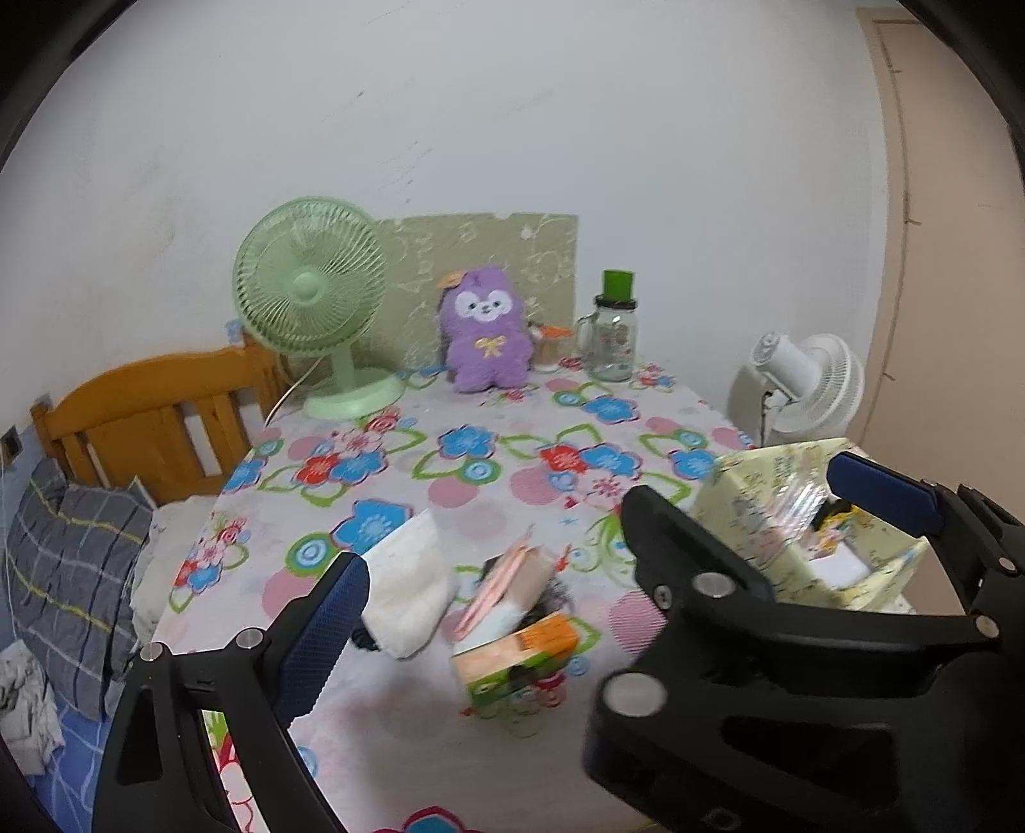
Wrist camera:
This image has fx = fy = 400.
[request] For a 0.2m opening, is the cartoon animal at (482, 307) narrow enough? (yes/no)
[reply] yes
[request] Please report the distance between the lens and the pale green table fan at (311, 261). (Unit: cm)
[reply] 39.2cm.
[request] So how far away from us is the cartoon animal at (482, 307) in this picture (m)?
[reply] I'd estimate 0.601m.
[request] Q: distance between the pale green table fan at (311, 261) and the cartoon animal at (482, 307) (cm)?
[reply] roughly 28.4cm
